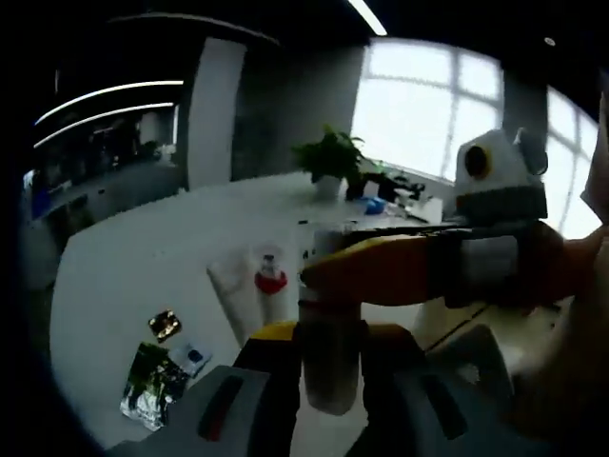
depth margin the potted plant @ (x=329, y=162) over the pale bottle @ (x=329, y=357) (feet) = 2.7
the point at (x=251, y=117) depth value (feet) = 8.7
the point at (x=211, y=96) vs the point at (x=262, y=163) nearer = point at (x=211, y=96)
extra depth of the point at (x=165, y=144) over the point at (x=345, y=191) (feet) = 6.9
the point at (x=270, y=118) vs the point at (x=363, y=121) nearer = point at (x=363, y=121)
line length the potted plant @ (x=329, y=162) to the pale bottle @ (x=329, y=357) (feet) = 3.1
point-to-point distance the point at (x=211, y=96)–the point at (x=345, y=191) (feet) = 7.4
